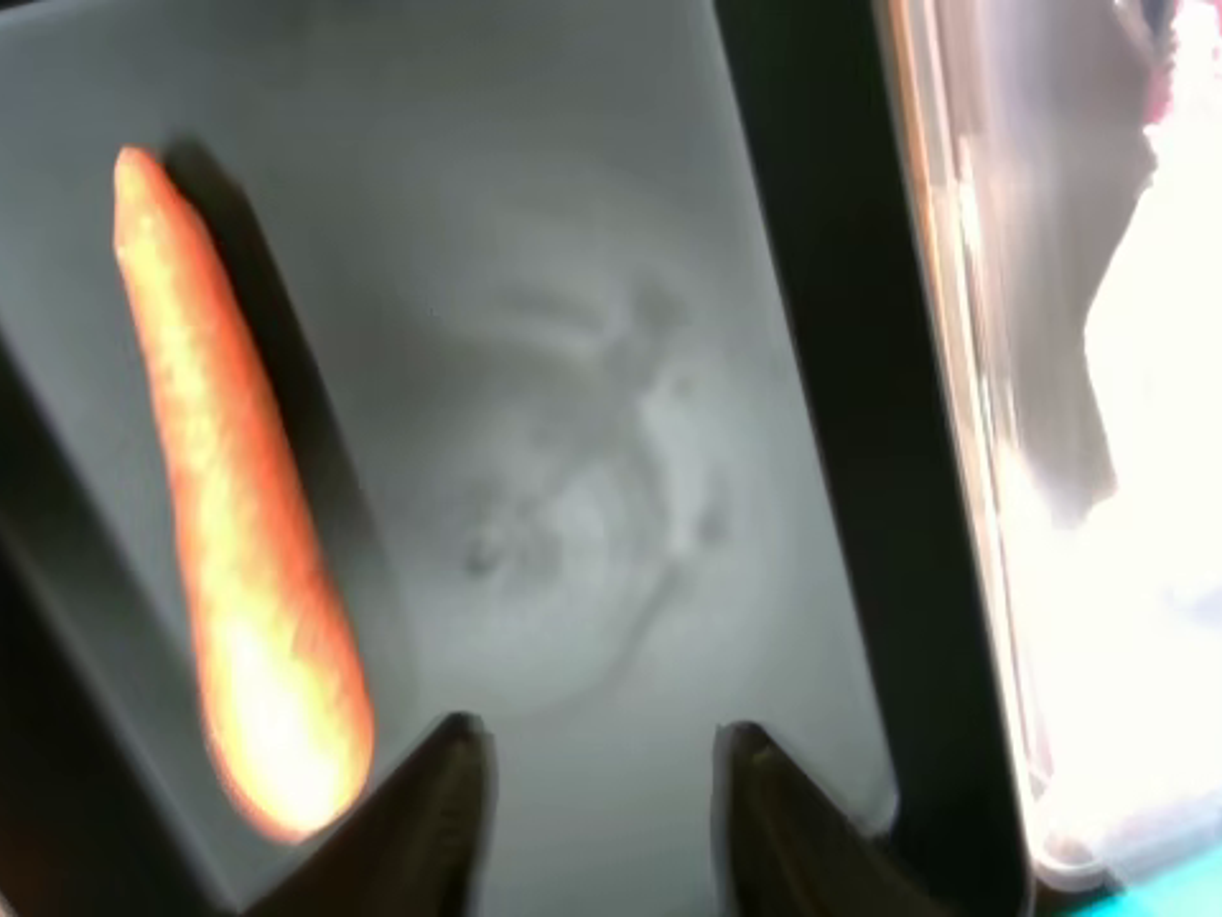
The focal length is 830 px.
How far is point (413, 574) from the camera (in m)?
0.182
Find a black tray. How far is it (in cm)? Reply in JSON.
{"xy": [482, 156], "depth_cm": 16.4}
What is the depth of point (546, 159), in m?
0.166
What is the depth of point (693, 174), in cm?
17.4
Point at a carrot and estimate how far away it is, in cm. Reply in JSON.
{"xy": [278, 661], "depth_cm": 15.5}
